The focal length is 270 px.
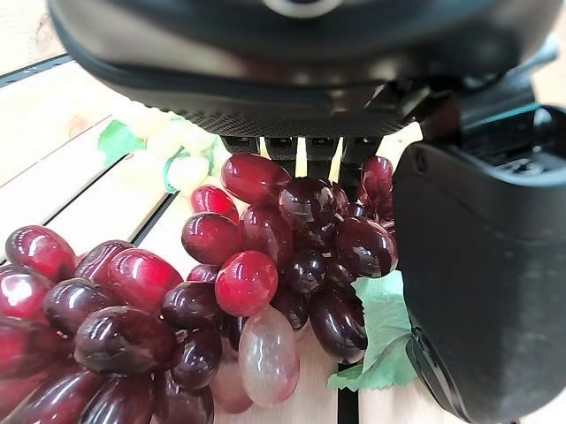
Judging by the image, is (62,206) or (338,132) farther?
(62,206)

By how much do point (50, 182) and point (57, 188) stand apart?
1.3 cm

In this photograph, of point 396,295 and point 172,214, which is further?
point 172,214

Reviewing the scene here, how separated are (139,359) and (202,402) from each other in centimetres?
3.4

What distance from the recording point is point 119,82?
0.053 m

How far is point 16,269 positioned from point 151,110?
123 millimetres

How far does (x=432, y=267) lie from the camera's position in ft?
0.212

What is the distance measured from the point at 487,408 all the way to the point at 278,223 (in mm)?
80

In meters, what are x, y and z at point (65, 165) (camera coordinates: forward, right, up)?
(0.231, -0.198, 0.048)

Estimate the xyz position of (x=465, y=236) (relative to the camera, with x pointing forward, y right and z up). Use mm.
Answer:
(51, 33, -3)

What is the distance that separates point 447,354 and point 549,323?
28 mm

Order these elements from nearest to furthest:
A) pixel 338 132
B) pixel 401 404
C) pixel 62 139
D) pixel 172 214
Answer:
pixel 338 132
pixel 401 404
pixel 172 214
pixel 62 139

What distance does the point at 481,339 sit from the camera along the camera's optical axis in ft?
0.199

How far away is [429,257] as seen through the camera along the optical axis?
64 mm

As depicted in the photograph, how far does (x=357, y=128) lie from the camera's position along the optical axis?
69mm

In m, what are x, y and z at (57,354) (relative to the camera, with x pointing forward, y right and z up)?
(0.084, -0.075, -0.042)

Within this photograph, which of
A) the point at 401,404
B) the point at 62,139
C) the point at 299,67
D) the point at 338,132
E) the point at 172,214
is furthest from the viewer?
the point at 62,139

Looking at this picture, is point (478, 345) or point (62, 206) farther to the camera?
point (62, 206)

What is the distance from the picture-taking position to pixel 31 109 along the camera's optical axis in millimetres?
225

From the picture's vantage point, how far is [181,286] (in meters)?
0.094

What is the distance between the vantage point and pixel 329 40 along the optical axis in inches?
1.71

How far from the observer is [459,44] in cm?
4.2

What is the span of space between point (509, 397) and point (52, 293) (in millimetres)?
129
